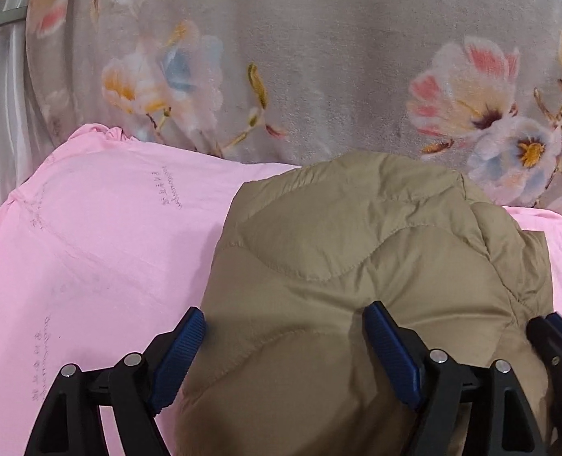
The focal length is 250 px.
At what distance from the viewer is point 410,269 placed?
0.11 metres

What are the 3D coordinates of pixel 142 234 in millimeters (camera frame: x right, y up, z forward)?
(-156, -6, 250)

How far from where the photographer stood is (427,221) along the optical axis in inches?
5.17

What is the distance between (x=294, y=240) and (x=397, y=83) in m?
0.28

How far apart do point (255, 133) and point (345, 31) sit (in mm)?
209

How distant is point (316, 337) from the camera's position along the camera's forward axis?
10.0cm

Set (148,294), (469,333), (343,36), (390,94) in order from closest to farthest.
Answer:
(469,333), (148,294), (343,36), (390,94)

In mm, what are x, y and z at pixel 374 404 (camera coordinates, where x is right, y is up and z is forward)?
(37, -69, 74)

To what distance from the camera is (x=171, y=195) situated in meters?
0.30

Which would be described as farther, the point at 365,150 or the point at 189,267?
the point at 365,150

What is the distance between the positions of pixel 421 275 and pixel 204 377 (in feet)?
0.38

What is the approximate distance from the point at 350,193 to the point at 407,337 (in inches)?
3.86

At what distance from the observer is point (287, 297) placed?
0.369 feet

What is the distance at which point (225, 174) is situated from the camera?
366 millimetres

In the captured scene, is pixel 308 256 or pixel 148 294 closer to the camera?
pixel 308 256

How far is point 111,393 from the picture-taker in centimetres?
4.8

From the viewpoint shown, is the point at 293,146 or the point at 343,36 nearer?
the point at 343,36

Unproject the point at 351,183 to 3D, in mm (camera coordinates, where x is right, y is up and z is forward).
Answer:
(48, 30, 162)

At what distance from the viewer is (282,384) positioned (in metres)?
0.09

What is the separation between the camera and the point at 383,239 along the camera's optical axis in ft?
0.42

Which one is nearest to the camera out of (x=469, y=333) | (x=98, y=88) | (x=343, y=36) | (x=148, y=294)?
(x=469, y=333)

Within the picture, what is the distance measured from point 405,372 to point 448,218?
106 millimetres

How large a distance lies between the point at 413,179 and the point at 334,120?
213 millimetres
